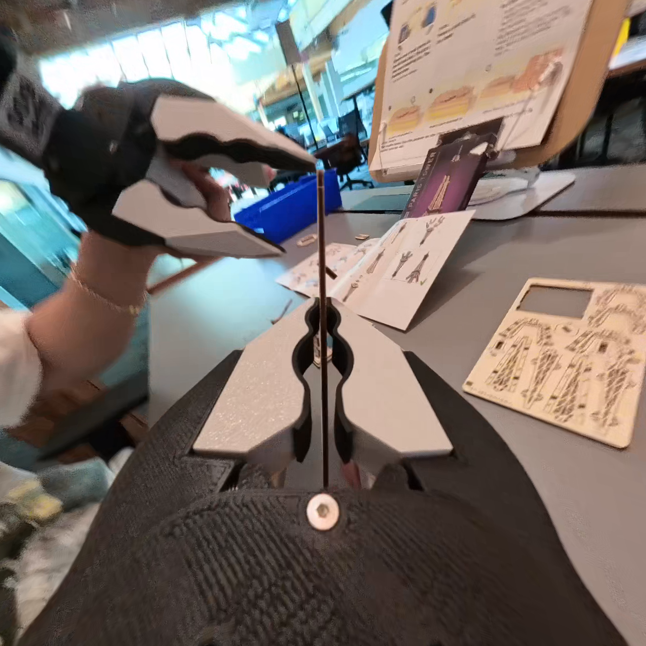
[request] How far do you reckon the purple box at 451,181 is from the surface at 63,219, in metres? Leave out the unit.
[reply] 6.549
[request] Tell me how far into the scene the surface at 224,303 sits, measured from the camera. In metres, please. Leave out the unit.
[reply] 0.562
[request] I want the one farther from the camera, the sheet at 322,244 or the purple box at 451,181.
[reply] purple box
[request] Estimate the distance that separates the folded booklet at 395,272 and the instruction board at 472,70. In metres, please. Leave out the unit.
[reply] 0.288
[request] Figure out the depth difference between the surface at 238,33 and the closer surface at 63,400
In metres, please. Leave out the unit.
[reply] 4.082
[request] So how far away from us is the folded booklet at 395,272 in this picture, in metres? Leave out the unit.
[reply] 0.348
